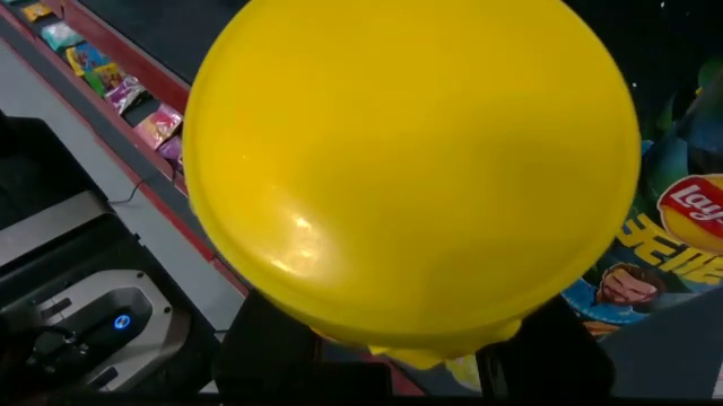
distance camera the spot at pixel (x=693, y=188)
Roughly 147 mm from the viewpoint.

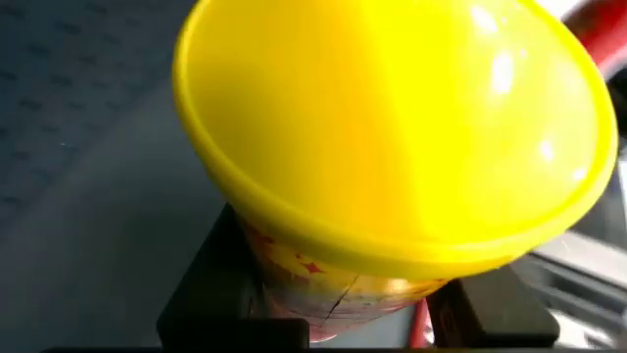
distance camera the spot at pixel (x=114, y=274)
Roughly 223 mm from the viewpoint.

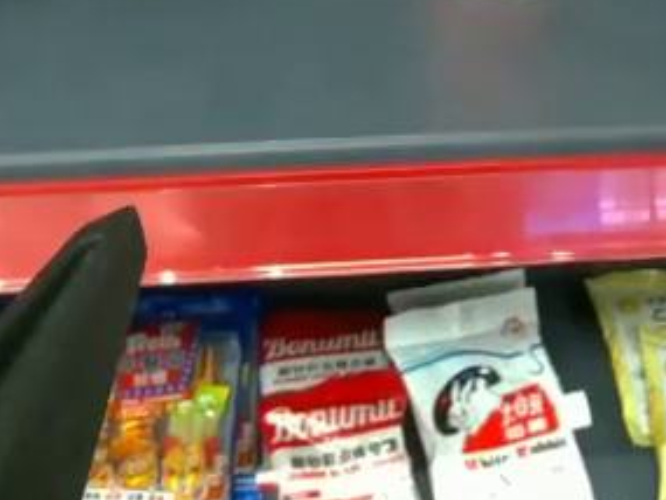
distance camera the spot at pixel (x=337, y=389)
Roughly 635 mm from the viewpoint.

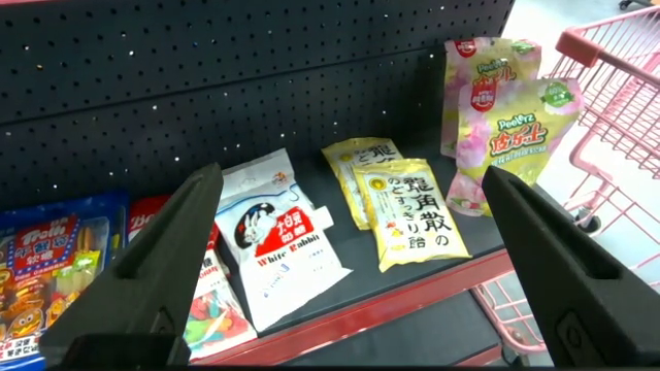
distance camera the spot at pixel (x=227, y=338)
Roughly 390 mm from the viewpoint.

